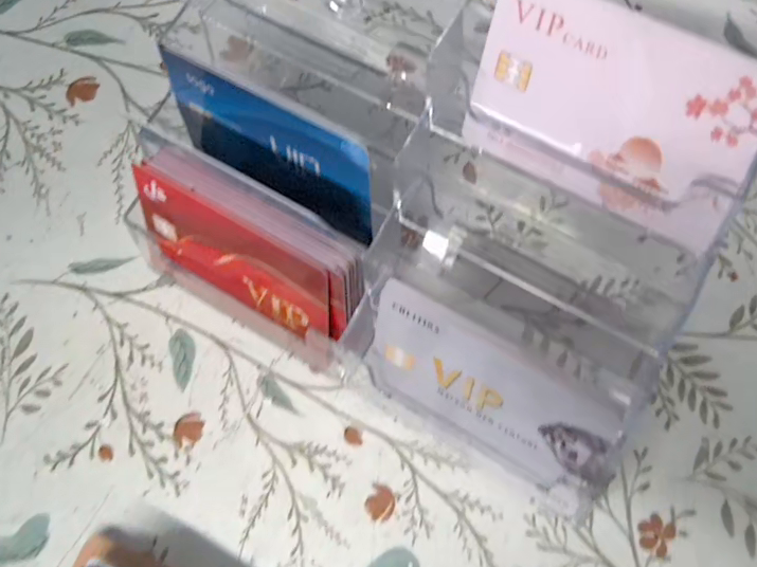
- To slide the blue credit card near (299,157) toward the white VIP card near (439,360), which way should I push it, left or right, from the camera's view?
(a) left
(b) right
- (b)
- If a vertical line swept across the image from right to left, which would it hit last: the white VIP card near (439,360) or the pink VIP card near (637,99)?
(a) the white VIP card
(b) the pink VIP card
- (a)
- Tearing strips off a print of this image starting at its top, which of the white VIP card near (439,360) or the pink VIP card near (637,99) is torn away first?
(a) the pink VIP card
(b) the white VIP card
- (a)
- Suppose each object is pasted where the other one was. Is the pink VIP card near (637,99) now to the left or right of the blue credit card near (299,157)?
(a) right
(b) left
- (b)
